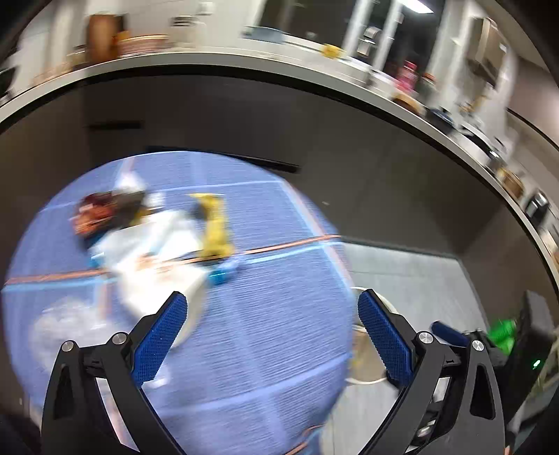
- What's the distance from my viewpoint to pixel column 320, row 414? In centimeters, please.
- Estimated at 15.0 centimeters.
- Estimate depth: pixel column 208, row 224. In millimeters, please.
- Somewhere near 293 millimeters.
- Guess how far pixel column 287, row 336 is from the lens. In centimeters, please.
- Around 20.6 centimeters.
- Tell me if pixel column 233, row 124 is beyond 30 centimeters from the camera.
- yes
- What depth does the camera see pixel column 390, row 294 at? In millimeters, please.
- It's roughly 1006 millimeters from the lens.
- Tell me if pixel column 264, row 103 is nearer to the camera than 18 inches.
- no
